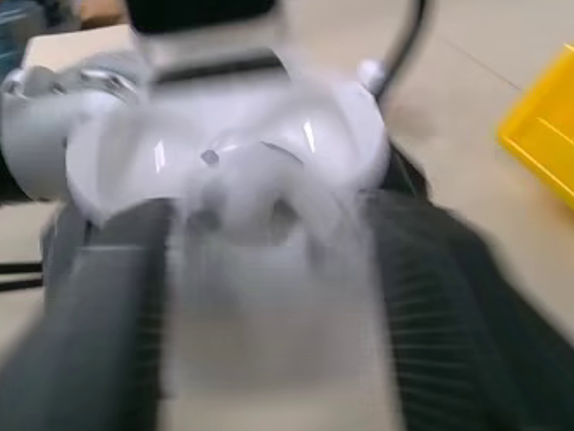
Checking the spot at pixel (531, 90) against the spot at pixel (174, 85), the one with less depth is the spot at pixel (174, 85).
Relative to the spot at pixel (254, 197), the spot at pixel (354, 111) is further back by 4.4 centimeters.
Of the spot at pixel (202, 219) and the spot at pixel (112, 278), the one sitting further away is the spot at pixel (202, 219).
The spot at pixel (386, 219) has a depth from the camera of 9.3 centimeters.
